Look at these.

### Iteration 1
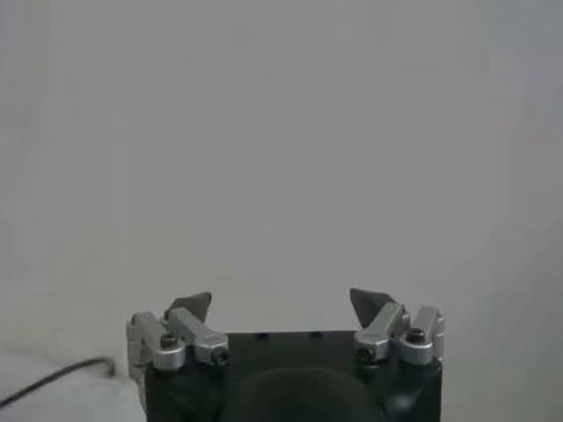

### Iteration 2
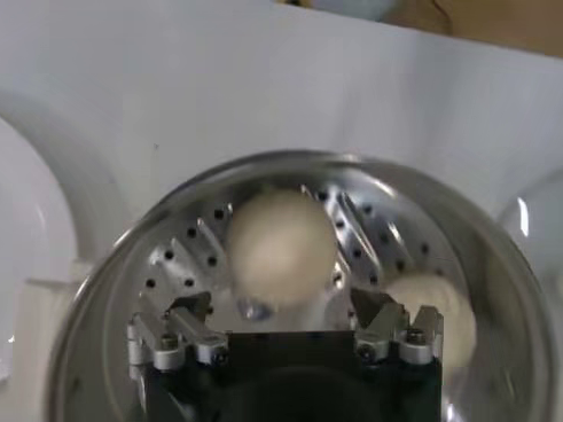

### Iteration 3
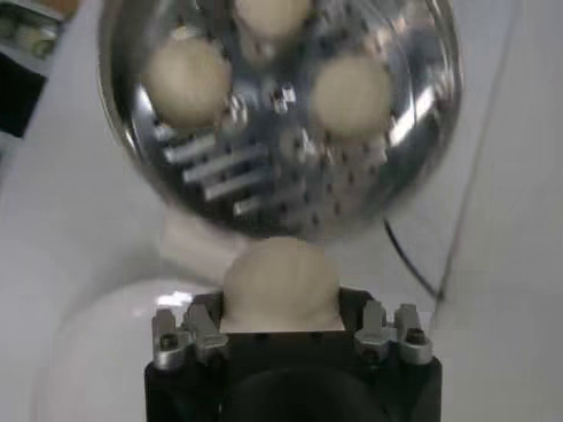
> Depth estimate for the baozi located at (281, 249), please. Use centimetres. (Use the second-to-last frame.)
22
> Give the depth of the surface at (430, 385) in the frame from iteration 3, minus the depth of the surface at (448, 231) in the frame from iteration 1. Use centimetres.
-28
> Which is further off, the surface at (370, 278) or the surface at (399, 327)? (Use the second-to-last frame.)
surface at (370, 278)
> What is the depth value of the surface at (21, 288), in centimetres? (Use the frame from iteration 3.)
46
